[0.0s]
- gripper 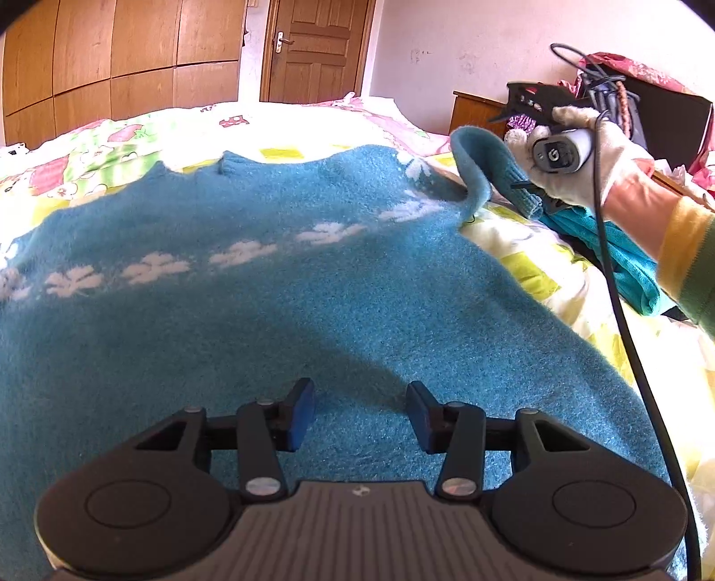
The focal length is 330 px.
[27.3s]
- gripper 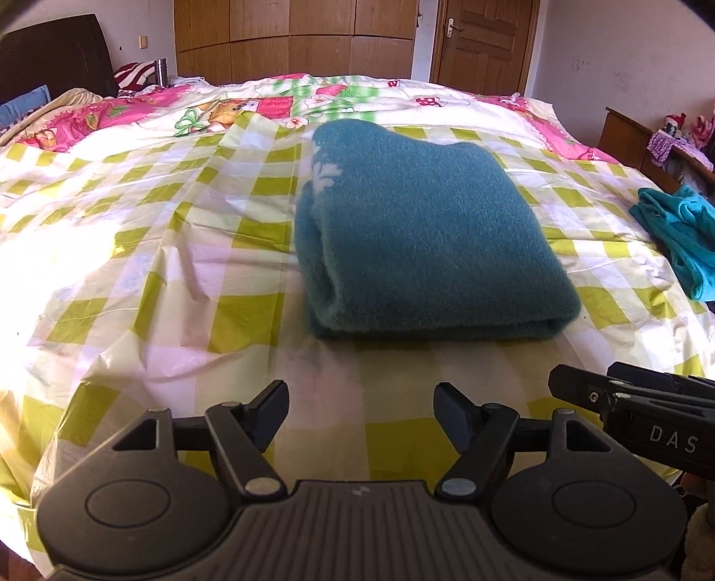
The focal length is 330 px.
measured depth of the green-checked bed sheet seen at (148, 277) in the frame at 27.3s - 21.7 cm
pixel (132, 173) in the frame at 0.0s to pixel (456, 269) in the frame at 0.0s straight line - 42.3 cm
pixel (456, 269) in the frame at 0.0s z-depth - 23.9 cm
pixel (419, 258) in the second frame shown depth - 21.0 cm
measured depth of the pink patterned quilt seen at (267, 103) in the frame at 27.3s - 59.2 cm
